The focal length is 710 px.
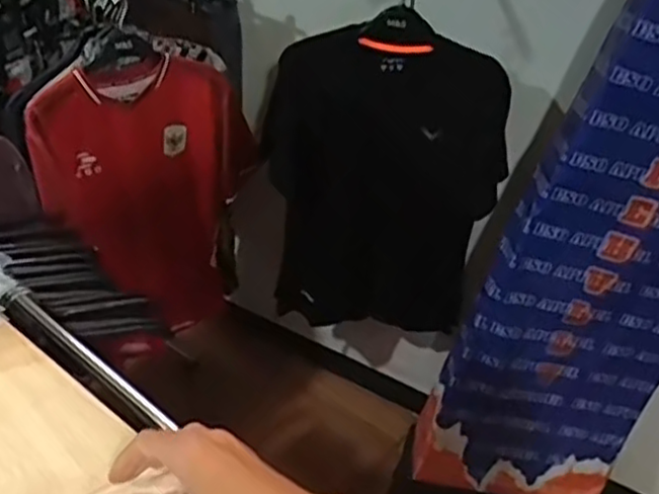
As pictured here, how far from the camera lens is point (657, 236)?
1.240m

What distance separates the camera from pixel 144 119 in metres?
1.327

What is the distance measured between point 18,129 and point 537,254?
92.1cm

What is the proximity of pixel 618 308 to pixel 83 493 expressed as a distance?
1.084 meters

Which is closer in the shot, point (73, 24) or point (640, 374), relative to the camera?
point (640, 374)

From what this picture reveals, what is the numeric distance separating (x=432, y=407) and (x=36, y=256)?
842mm

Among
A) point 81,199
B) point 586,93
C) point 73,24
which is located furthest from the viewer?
point 73,24

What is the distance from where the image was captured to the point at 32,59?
1510 mm

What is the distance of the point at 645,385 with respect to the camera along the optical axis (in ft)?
4.667

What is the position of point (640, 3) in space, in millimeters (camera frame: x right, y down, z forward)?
(465, -364, 1055)

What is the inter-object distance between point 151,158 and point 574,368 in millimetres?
925

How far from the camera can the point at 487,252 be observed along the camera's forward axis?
156.4cm

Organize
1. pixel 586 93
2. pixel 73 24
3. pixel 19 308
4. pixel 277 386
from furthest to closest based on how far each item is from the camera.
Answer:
1. pixel 277 386
2. pixel 73 24
3. pixel 586 93
4. pixel 19 308

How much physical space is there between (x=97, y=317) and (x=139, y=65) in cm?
48.2

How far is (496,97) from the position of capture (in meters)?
1.332

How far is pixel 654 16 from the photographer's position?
103.9cm

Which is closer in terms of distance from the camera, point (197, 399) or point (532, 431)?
point (532, 431)

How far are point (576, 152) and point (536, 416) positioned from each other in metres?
0.588

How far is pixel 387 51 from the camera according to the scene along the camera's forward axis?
1271 millimetres

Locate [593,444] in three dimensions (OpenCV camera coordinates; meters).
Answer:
(0.556, 0.417, 1.486)

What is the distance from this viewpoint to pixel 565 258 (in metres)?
1.270

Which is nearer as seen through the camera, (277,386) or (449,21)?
(449,21)

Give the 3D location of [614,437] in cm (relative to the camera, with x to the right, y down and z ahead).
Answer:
(60.0, 40.1, 148.2)
